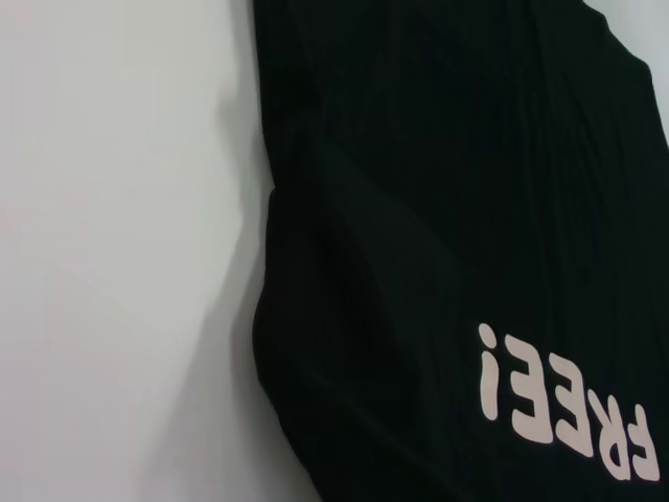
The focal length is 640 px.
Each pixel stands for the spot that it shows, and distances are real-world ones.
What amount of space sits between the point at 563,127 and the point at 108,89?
1.245 ft

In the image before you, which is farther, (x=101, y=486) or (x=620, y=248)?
(x=620, y=248)

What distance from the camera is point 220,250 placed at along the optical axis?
0.238m

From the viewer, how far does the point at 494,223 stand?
0.378m

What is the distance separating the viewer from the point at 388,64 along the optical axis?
0.365 metres

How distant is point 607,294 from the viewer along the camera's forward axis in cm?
44.2

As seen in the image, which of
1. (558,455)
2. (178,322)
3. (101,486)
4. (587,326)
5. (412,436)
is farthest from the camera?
(587,326)

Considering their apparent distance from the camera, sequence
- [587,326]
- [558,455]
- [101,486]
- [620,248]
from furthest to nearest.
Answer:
1. [620,248]
2. [587,326]
3. [558,455]
4. [101,486]

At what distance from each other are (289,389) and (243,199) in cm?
8.0

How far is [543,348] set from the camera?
35.9 cm

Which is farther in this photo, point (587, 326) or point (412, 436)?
point (587, 326)

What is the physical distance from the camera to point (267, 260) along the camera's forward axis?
9.85 inches

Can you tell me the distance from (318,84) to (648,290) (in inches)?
13.54

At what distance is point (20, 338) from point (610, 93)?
0.582 m

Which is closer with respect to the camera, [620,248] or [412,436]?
[412,436]

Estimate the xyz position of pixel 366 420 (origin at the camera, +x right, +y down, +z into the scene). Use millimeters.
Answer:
(14, 62, 237)

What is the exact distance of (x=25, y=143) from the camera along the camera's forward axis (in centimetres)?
20.3

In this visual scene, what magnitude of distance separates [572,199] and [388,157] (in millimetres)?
198

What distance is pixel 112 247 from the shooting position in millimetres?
209

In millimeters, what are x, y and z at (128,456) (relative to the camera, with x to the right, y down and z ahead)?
(-58, 59, 186)

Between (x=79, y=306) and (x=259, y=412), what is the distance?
0.230 feet

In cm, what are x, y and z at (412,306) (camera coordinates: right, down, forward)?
(3.5, 2.2, 26.6)

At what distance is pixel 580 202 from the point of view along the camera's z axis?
1.544 ft
